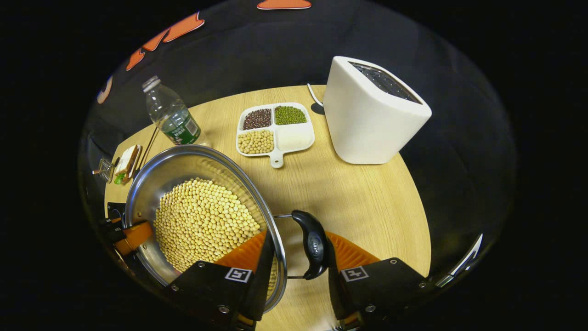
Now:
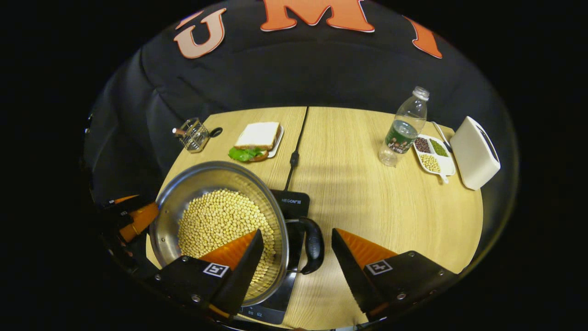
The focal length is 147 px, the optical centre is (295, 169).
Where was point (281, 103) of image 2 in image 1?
[237, 88]
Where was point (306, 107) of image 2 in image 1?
[263, 88]
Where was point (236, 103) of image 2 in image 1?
[191, 95]
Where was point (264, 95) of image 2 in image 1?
[219, 82]
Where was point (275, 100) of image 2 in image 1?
[231, 85]
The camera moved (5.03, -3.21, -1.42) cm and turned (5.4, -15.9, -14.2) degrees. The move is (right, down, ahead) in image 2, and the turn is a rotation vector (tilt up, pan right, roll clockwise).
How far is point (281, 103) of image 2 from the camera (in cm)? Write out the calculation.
Match in image 1: (237, 88)
Lens distortion: too large to triangulate
Estimated depth: about 46.2 cm
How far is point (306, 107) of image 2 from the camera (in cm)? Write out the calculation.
Match in image 1: (263, 88)
Lens distortion: too large to triangulate
Estimated depth: about 45.4 cm
